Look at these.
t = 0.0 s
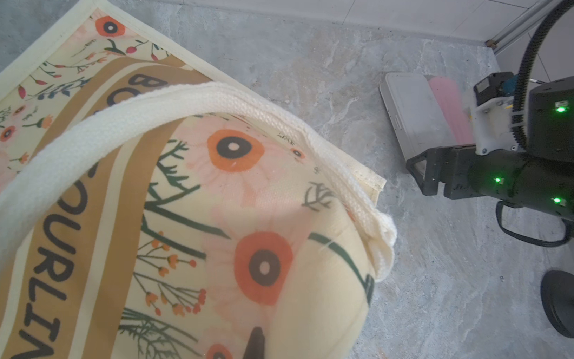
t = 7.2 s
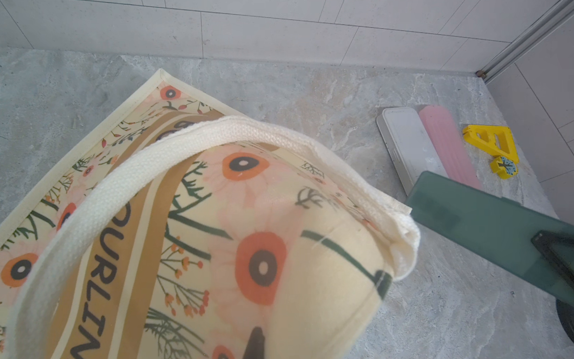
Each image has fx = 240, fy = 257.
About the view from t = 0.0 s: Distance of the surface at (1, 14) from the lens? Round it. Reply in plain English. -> Approximately 12 in.
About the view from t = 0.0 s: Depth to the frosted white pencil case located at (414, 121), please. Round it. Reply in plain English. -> It's 18 in away.
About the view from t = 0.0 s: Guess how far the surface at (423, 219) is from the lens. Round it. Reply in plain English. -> The camera is 17 in from the surface at (423, 219).
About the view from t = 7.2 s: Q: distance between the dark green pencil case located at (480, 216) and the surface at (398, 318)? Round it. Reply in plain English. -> roughly 7 in
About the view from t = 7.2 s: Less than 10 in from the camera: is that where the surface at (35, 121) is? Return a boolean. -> false
